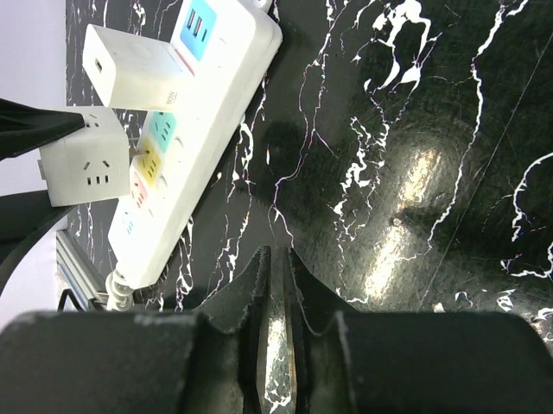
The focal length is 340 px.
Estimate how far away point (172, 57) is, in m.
0.238
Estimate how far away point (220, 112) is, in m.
0.233
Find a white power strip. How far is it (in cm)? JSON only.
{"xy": [227, 40], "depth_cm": 21.0}
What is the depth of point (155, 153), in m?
0.289
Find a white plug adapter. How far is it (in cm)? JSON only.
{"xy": [83, 166], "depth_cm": 25.1}
